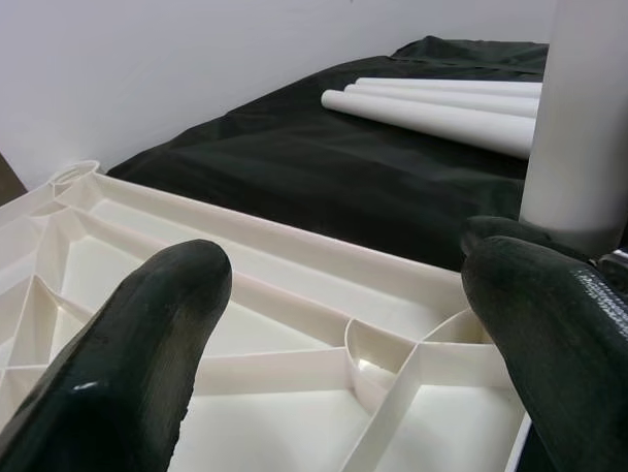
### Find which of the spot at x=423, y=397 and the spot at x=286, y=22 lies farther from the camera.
The spot at x=286, y=22

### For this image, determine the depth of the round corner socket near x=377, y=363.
Around 0.215 metres

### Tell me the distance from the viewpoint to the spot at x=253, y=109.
Around 0.570 metres

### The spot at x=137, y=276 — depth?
Around 0.075 metres

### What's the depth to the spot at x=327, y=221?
Around 0.340 metres

